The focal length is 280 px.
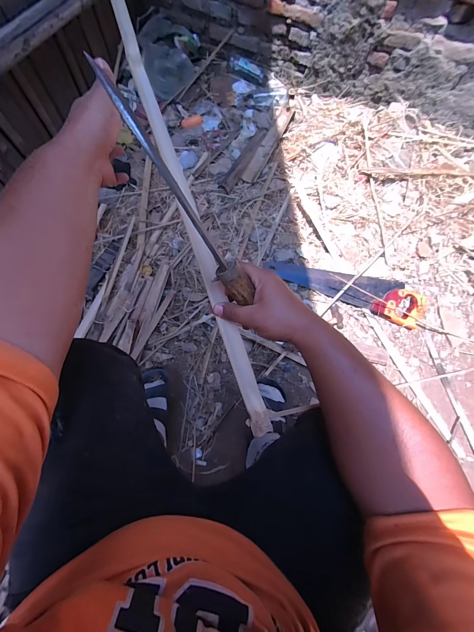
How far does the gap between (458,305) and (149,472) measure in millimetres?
992

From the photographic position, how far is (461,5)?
0.865 meters

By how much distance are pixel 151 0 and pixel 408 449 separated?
1682 millimetres

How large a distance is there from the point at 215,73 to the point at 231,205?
2.139ft

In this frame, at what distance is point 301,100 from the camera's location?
3.644 ft

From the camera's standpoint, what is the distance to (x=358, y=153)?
101.1cm

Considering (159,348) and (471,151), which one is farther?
(471,151)

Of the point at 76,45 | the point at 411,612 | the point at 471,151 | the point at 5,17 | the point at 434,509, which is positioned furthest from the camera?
the point at 471,151

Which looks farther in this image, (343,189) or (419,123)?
(419,123)

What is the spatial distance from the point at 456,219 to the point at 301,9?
2.934 ft

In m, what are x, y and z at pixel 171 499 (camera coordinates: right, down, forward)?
(-0.102, 0.285, 0.432)

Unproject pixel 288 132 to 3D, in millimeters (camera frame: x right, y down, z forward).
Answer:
(192, -690, 1047)

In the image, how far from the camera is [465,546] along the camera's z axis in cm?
23.3

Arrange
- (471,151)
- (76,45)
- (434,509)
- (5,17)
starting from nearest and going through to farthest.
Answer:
(434,509)
(5,17)
(76,45)
(471,151)

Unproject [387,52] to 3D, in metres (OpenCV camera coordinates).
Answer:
(0.532, -0.932, 0.987)

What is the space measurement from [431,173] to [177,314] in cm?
100.7

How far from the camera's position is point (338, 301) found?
33.49 inches

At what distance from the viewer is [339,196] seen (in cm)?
96.4

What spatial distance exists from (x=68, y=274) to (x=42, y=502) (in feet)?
0.908

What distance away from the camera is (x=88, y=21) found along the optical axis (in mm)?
894

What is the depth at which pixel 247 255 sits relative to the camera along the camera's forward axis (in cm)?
89.6

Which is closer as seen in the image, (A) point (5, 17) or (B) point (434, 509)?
(B) point (434, 509)

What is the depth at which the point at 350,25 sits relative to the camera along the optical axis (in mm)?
941
